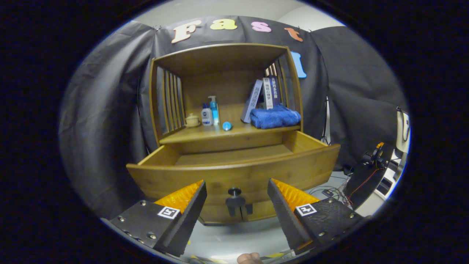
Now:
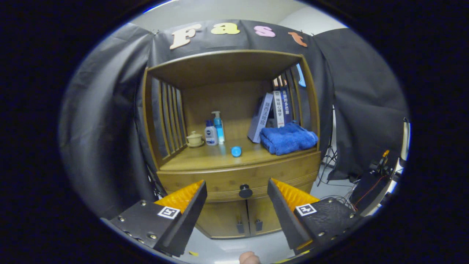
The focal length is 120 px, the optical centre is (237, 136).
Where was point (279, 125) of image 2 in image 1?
[268, 107]
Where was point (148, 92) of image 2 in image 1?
[154, 79]
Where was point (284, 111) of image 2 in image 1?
[272, 95]
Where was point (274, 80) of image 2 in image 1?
[266, 69]
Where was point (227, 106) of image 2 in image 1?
[223, 92]
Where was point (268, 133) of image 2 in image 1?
[255, 112]
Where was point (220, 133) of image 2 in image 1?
[215, 115]
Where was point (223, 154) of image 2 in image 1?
[216, 130]
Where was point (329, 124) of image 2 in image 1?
[323, 114]
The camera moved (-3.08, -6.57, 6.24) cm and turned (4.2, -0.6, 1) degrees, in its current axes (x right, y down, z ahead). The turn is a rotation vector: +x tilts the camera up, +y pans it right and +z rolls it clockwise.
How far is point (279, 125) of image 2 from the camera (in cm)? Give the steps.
In image 1: (268, 107)
Lens distortion: too large to triangulate
Depth ≈ 51.4 cm
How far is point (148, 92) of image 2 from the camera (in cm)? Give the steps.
In image 1: (154, 79)
Lens distortion: too large to triangulate
Depth ≈ 28.0 cm
